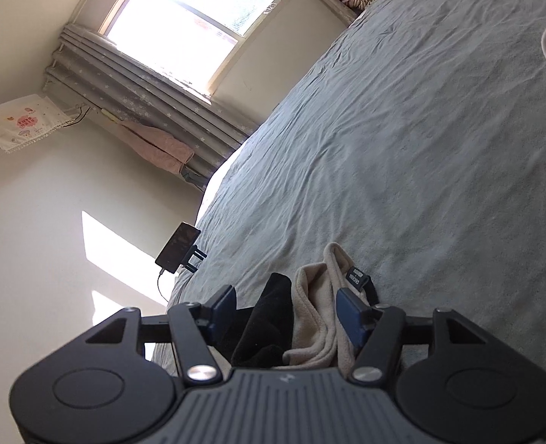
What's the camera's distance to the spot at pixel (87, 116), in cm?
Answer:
222.3 cm.
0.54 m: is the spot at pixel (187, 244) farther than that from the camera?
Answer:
Yes.
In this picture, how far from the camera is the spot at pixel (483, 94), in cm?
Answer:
19.7 cm.
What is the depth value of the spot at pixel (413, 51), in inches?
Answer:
14.9 in.
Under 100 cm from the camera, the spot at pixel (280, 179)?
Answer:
Yes.
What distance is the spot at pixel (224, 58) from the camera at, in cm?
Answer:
211.6 cm.
